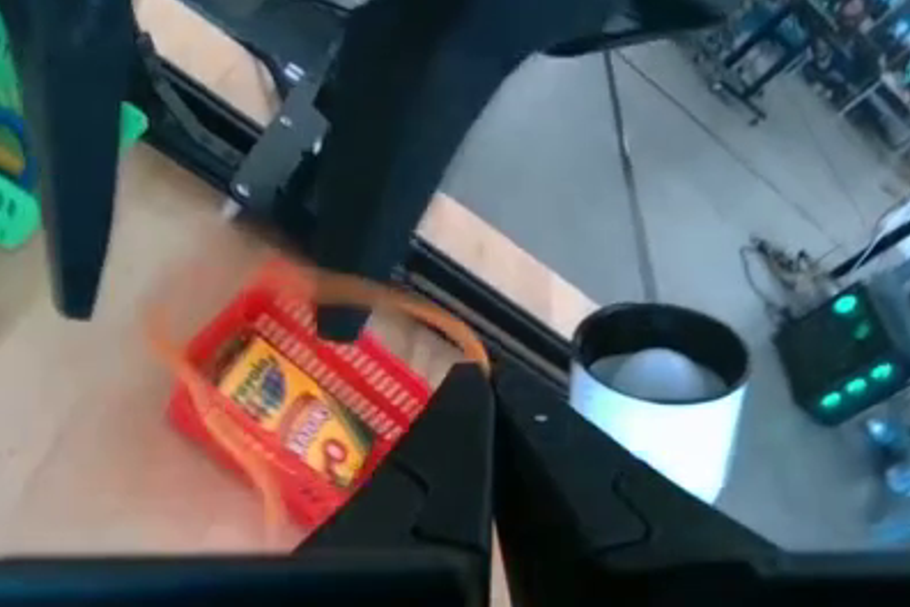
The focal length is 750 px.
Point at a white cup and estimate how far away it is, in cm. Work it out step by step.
Pixel: (660, 357)
Opposite edges: (572, 380), (738, 413)
Span in pixels = sqrt((738 - 572)**2 + (413 - 380)**2) = 169 px
Real span ~ 9.9 cm
Distance = focal length * real span / span in pixels = 750 * 9.9 / 169 = 43.9 cm
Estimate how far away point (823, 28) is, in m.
4.767
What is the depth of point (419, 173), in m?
0.134
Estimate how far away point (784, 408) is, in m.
3.161
